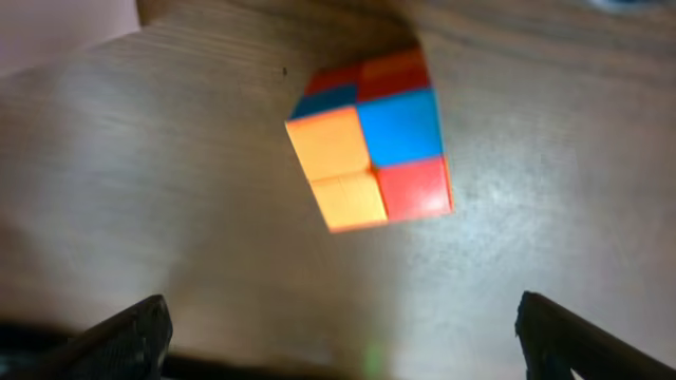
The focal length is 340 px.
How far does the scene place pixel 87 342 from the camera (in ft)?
0.22

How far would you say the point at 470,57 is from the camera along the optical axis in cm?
14.3

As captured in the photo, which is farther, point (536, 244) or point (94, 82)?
point (536, 244)

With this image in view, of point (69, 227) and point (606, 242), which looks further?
point (69, 227)

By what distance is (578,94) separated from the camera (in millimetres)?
147

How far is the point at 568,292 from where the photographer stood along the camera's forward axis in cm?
21.5

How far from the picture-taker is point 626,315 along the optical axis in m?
0.22

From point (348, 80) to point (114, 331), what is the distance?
10.8cm

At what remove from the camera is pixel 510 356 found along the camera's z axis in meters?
0.26

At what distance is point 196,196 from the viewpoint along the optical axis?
0.20 m

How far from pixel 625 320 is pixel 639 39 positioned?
0.19 meters

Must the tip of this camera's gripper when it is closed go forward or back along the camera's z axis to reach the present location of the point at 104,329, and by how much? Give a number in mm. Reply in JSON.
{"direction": "back", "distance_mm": 23}

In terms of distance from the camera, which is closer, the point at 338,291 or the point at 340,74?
the point at 340,74

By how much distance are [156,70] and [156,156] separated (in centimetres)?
5.0

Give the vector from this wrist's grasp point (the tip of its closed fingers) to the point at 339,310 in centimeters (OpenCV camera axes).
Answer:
(0.4, 5.5, 15.6)

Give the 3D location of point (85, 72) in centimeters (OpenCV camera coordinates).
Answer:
(-12.2, -5.7, 16.6)

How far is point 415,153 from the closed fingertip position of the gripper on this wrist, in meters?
0.06

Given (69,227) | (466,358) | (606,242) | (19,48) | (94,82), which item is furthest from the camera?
(466,358)

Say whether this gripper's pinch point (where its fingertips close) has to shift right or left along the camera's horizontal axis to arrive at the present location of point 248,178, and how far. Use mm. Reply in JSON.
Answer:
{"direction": "left", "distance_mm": 48}

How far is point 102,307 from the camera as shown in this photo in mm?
285

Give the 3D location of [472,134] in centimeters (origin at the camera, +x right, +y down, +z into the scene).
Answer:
(6.5, -2.6, 16.2)

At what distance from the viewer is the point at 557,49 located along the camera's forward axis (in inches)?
5.40

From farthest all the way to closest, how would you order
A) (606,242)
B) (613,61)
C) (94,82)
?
(606,242)
(94,82)
(613,61)

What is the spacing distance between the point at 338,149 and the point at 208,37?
0.08 m

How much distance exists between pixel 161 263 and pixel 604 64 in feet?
0.91

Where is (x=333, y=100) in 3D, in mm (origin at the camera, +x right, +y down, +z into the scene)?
(-1, -30, 118)

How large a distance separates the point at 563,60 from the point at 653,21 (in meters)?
0.03
